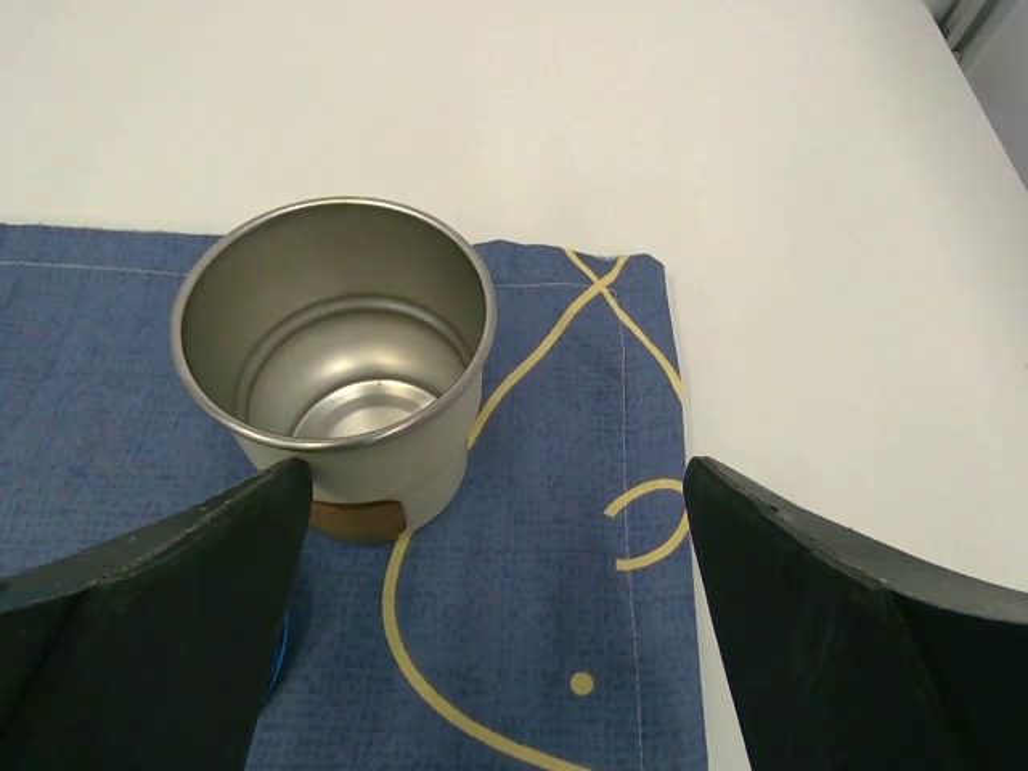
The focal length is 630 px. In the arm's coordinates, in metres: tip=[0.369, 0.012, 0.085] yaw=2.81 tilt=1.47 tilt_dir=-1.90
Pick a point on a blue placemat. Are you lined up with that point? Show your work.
Blue placemat: pixel (562, 611)
Where the gripper would land if lowered vertically: (488, 568)
Error right in the image: about 0.024 m
Error up in the image: about -0.013 m
Image right, in the arm's axes = (cos(yaw), sin(yaw)) = (cos(2.81), sin(2.81)) = (-0.946, 0.326)
Image up, in the arm's axes = (-sin(yaw), cos(yaw)) = (-0.326, -0.946)
Move = error right * image right + error up * image up = 0.024 * (-0.946, 0.326) + (-0.013) * (-0.326, -0.946) = (-0.018, 0.020) m
Goal = tip + move = (0.369, 0.012) + (-0.018, 0.020) = (0.351, 0.032) m
Length of the move = sqrt((-0.018)^2 + 0.020^2) = 0.027 m
Lined up (within 0.02 m)? 0.027 >= 0.02, so no
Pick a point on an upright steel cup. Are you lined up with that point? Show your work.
Upright steel cup: pixel (339, 344)
Where the gripper would land if lowered vertically: (488, 568)
Error right in the image: about -0.049 m
Error up in the image: about 0.055 m
Image right, in the arm's axes = (cos(yaw), sin(yaw)) = (cos(2.81), sin(2.81)) = (-0.946, 0.326)
Image up, in the arm's axes = (-sin(yaw), cos(yaw)) = (-0.326, -0.946)
Move = error right * image right + error up * image up = -0.049 * (-0.946, 0.326) + 0.055 * (-0.326, -0.946) = (0.028, -0.068) m
Goal = tip + move = (0.369, 0.012) + (0.028, -0.068) = (0.397, -0.056) m
Length of the move = sqrt(0.028^2 + (-0.068)^2) = 0.074 m
Lined up (within 0.02 m)? 0.074 >= 0.02, so no
